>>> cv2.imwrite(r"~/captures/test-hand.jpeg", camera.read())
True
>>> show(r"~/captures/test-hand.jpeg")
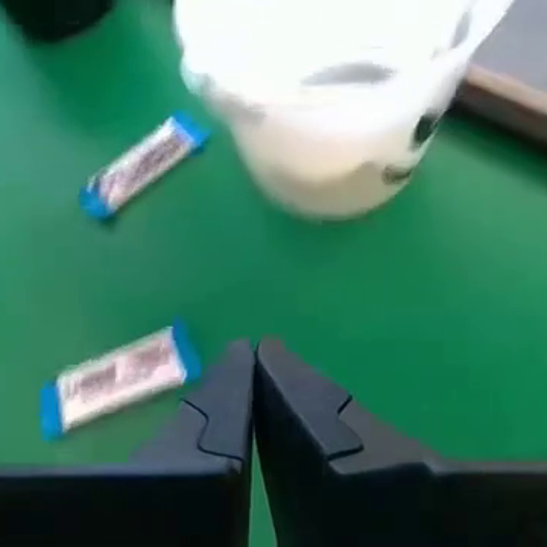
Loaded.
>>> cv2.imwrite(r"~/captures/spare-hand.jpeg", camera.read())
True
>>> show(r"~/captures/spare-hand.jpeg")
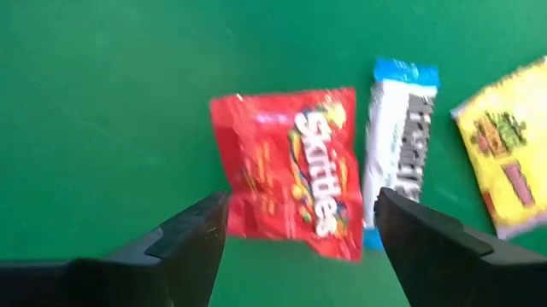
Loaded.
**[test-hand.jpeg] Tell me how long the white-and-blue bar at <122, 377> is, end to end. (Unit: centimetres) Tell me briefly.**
About 9.2 centimetres, I think.

